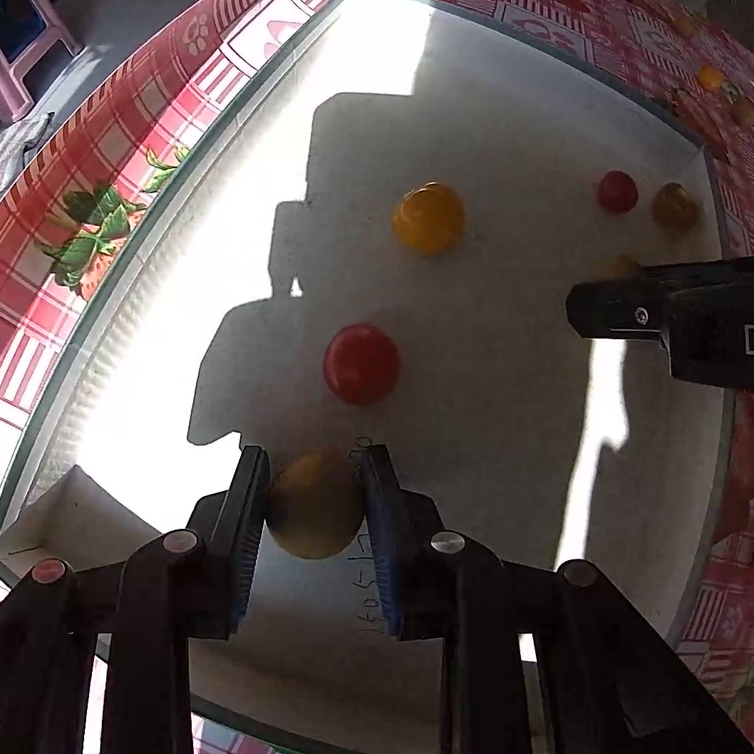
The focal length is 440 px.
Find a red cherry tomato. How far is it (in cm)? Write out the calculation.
Location: (360, 358)
Opposite edges: (331, 340), (391, 390)
Apparent size = √((391 - 331)² + (390 - 340)²) = 78 px
Real size ≈ 2.2 cm
Depth = focal length · real size / apparent size = 440 · 2.2 / 78 = 12.4 cm
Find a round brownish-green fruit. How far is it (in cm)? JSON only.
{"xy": [313, 497], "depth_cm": 10.5}
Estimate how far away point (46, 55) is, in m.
0.931
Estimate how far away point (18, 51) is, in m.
0.826
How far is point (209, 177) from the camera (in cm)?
14.1
